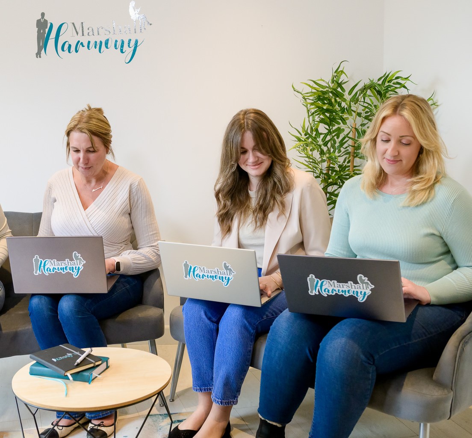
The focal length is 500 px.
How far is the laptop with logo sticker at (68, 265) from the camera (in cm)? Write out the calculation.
Edges: (11, 277), (117, 277)
Real size parallel to the image plane: about 36.8 cm
Apparent size = 117 - 11 = 106 px
Depth = focal length * real size / apparent size = 500 * 36.8 / 106 = 173.6 cm
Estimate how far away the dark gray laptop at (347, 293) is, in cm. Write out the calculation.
Edges: (284, 293), (416, 301)
Real size parallel to the image plane: about 35.2 cm
Apparent size = sqrt((416 - 284)^2 + (301 - 293)^2) = 132 px
Depth = focal length * real size / apparent size = 500 * 35.2 / 132 = 133.3 cm
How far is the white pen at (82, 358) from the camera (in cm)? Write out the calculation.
Edges: (74, 365), (91, 348)
Real size parallel to the image plane: about 6.9 cm
Apparent size = sqrt((91 - 74)^2 + (365 - 348)^2) = 24 px
Depth = focal length * real size / apparent size = 500 * 6.9 / 24 = 143.8 cm
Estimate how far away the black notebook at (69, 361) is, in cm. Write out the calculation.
Edges: (30, 356), (101, 361)
Real size parallel to the image plane: about 20.2 cm
Apparent size = sqrt((101 - 30)^2 + (361 - 356)^2) = 71 px
Depth = focal length * real size / apparent size = 500 * 20.2 / 71 = 142.3 cm
